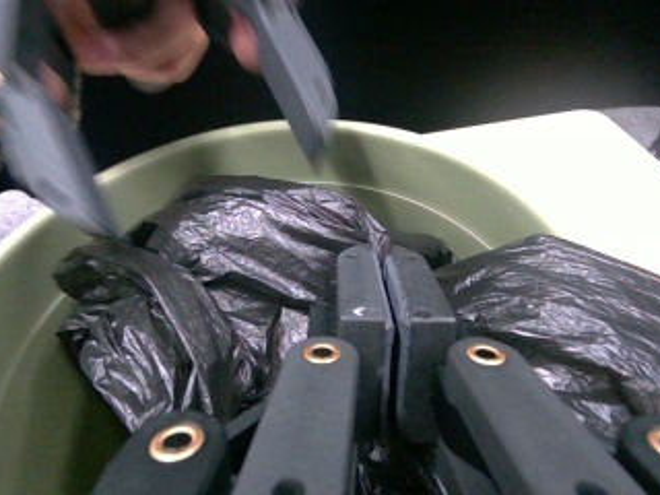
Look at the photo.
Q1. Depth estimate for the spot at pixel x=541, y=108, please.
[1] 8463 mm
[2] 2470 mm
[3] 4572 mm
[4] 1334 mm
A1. [4] 1334 mm

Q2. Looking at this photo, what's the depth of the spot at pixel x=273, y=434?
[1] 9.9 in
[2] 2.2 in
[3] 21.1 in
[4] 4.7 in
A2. [2] 2.2 in

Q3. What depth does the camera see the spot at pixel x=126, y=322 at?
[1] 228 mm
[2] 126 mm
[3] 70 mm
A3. [2] 126 mm

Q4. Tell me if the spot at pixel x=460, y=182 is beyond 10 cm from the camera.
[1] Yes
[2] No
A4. [1] Yes

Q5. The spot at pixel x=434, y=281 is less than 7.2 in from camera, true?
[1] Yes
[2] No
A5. [1] Yes

